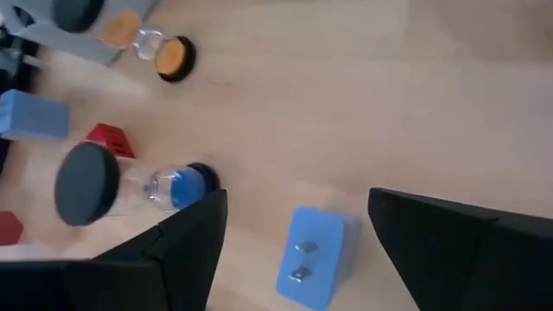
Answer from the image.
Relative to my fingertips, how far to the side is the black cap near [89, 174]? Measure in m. left 0.110
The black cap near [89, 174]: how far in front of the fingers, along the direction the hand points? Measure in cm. 4.0
